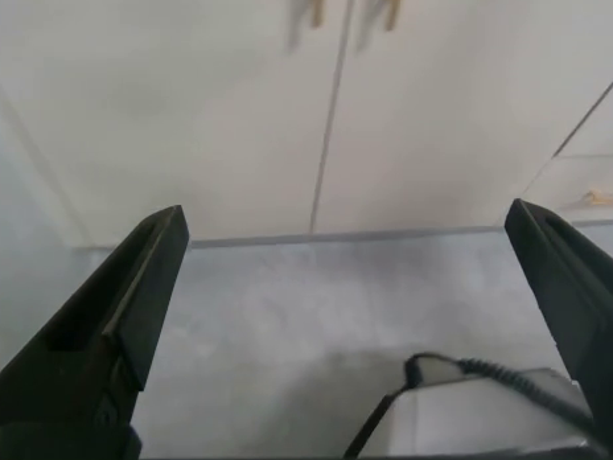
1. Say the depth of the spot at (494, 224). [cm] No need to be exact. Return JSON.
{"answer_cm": 89}
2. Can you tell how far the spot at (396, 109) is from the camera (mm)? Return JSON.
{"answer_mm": 589}
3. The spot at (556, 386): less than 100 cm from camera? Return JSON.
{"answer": true}
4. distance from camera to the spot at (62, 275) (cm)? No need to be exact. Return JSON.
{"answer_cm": 70}
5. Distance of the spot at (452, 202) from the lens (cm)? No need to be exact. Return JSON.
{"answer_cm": 81}
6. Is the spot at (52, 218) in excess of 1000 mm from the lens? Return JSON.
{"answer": false}
